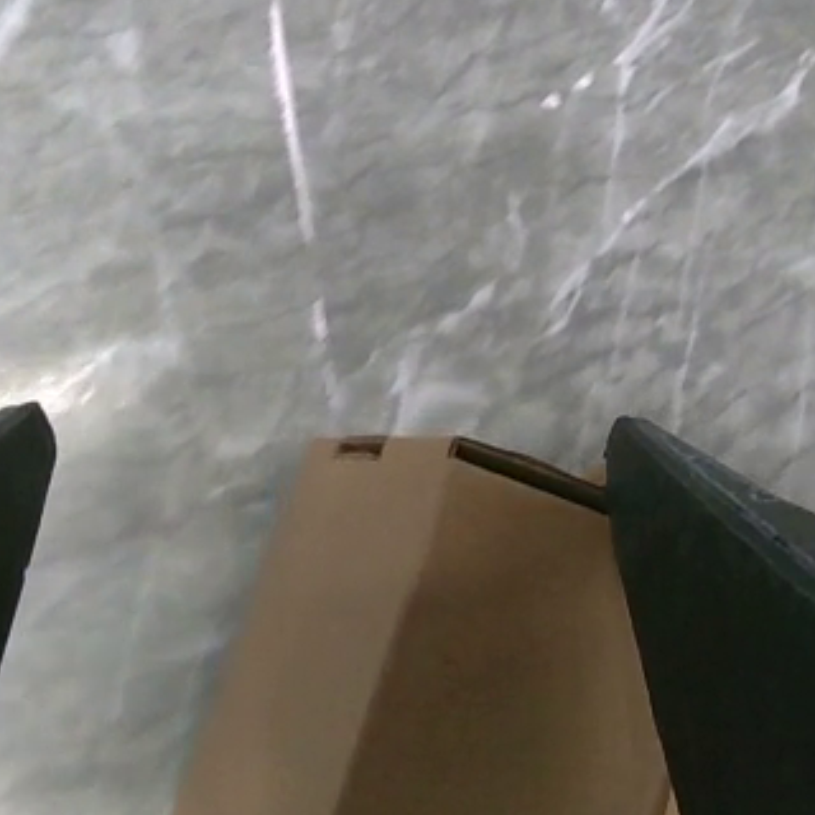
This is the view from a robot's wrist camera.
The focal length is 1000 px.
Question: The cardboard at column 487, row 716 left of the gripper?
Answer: No

